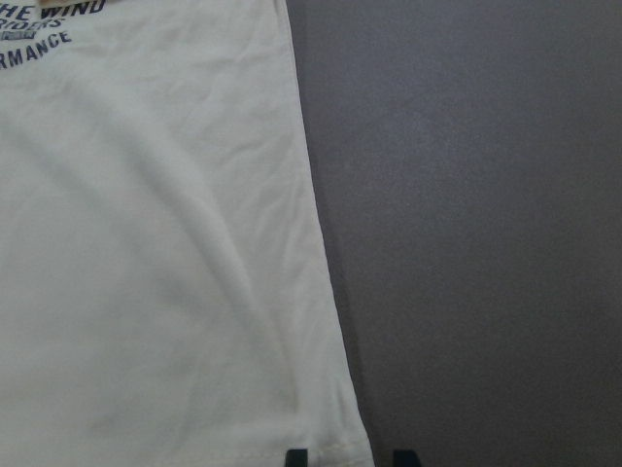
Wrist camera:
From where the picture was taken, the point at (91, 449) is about 16cm away.
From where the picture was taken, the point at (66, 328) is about 18cm away.
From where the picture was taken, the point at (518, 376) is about 17cm away.
